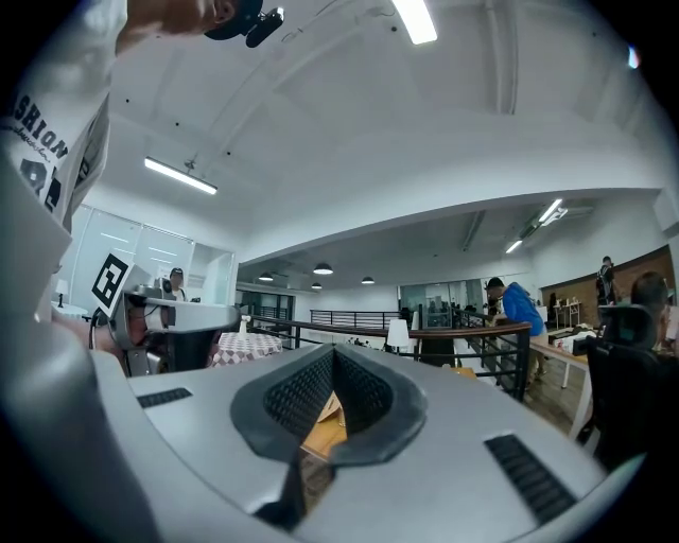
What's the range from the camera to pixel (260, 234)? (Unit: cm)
329.5 centimeters.
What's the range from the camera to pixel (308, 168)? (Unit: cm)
273.7 centimeters.
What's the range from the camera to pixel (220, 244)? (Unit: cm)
314.9 centimeters.
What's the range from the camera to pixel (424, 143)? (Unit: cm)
159.0 centimeters.
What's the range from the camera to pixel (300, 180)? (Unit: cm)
279.8 centimeters.
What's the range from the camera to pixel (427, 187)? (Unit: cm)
149.8 centimeters.
